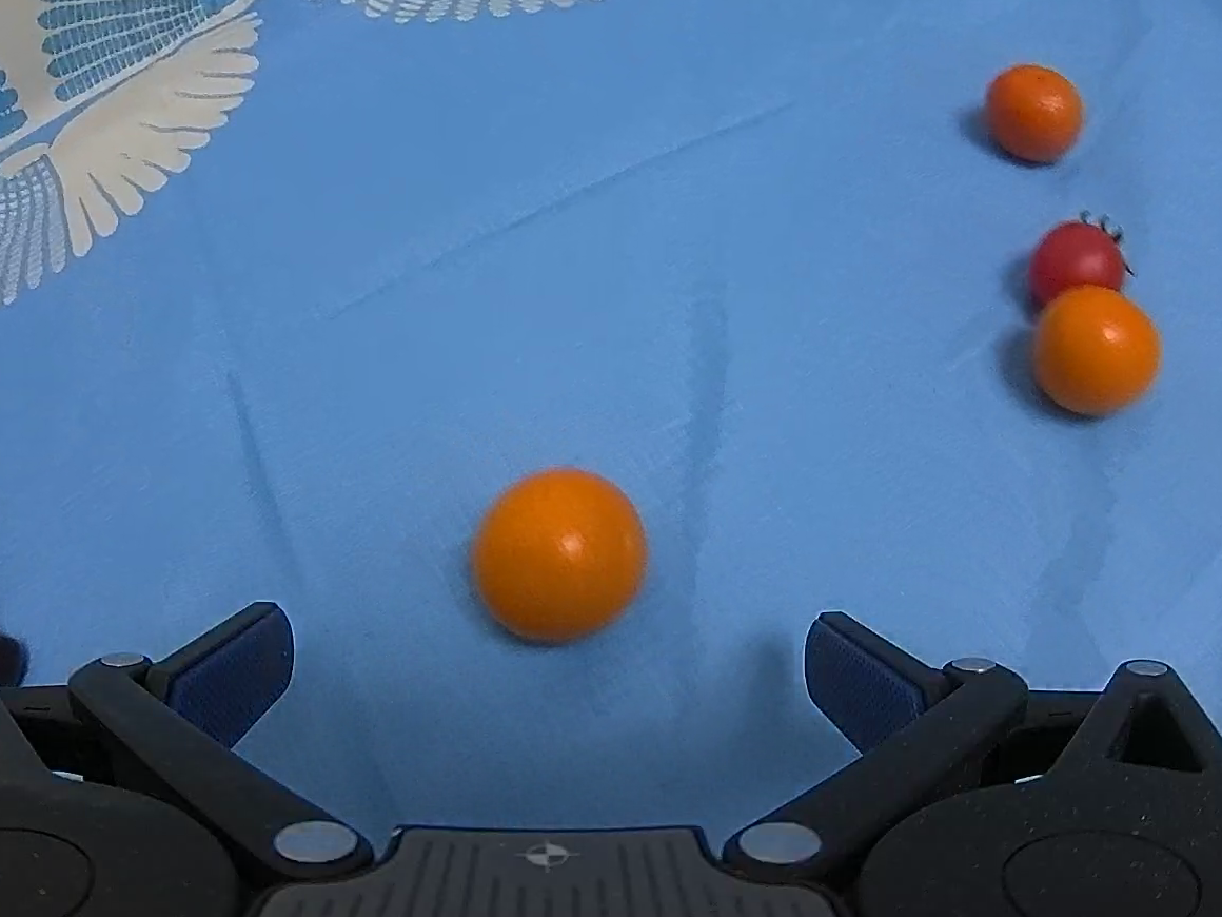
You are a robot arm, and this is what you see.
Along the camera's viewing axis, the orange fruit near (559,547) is 16cm out.
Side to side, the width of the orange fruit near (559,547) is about 4cm.
